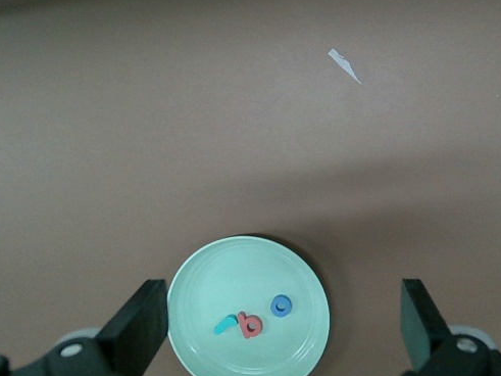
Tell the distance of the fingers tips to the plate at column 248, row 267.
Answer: 13.4 in
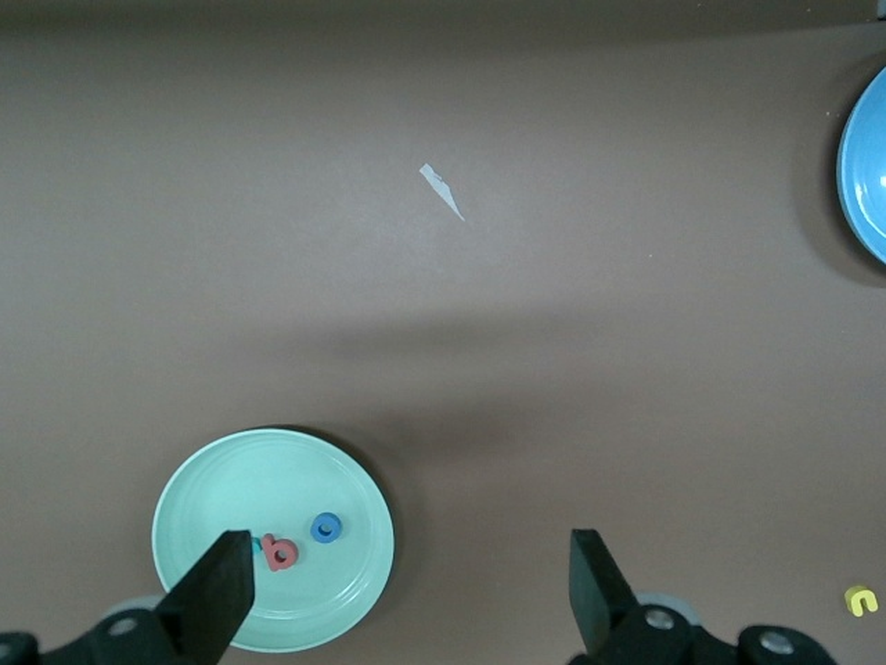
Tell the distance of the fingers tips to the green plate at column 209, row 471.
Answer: 13.6 in
